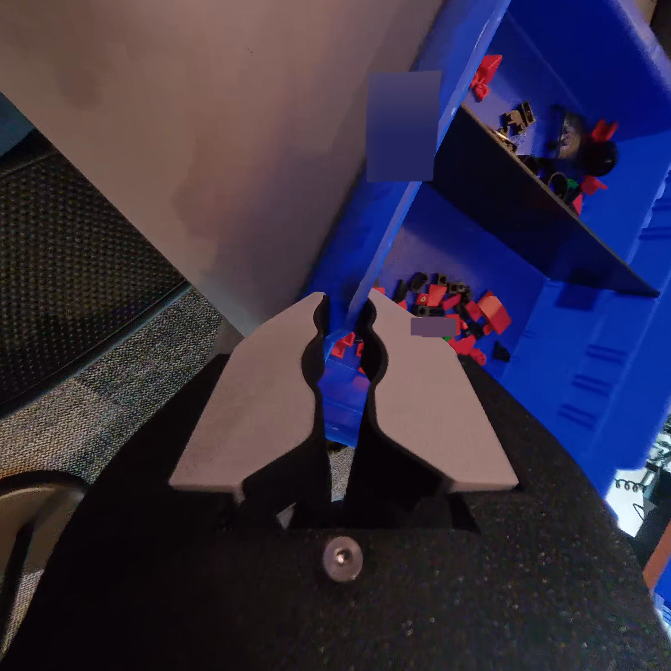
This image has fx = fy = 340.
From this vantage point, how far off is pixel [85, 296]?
18.4 cm or so.

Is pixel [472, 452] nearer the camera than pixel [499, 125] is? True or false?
True.

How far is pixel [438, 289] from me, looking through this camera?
About 23.7 cm.

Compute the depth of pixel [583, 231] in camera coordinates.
Close to 19.2 cm.

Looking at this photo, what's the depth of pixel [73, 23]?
I'd say 12.7 cm.

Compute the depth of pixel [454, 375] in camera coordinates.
That's 8.7 cm.

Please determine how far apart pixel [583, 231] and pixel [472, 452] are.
Looks like 19.0 cm.

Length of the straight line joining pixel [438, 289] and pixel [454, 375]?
16.2 cm or so.

